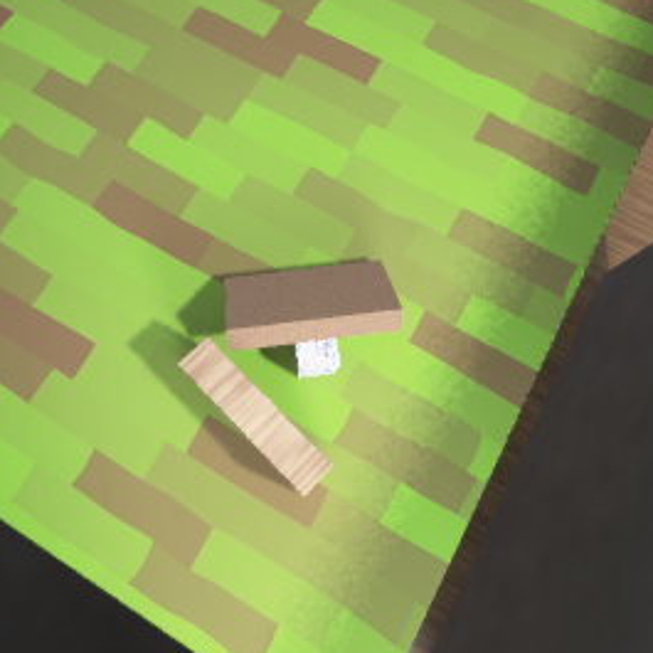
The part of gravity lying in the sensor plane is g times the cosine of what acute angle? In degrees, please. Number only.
77

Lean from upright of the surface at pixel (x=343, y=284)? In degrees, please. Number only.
49

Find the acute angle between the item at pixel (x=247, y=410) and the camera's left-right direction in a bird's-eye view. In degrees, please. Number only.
44

